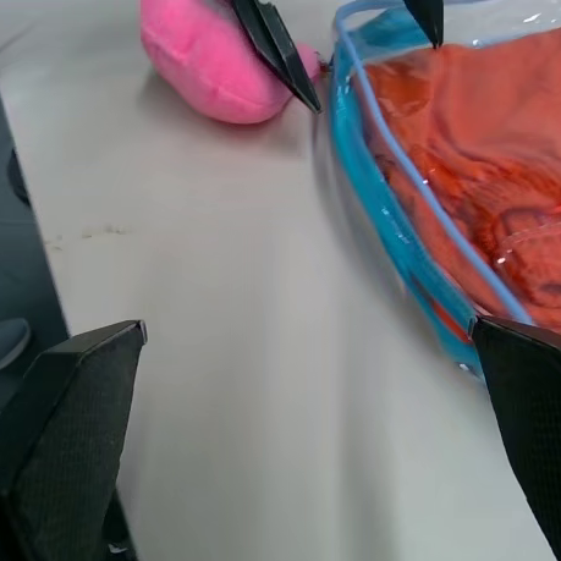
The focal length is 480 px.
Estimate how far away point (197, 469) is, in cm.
18.5
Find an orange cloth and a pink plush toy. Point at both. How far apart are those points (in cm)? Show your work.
Orange cloth: pixel (545, 137), depth ≈ 24.2 cm
Pink plush toy: pixel (194, 43), depth ≈ 23.9 cm
Gap across the image ≈ 18.3 cm
Depth gap = 24.2 - 23.9 = 0.3 cm
Straight-line distance = sqrt(gap across the image^2 + depth gap^2) = sqrt(18.3^2 + 0.3^2) = 18.3 cm
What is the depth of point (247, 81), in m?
0.243
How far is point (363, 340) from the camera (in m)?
0.214
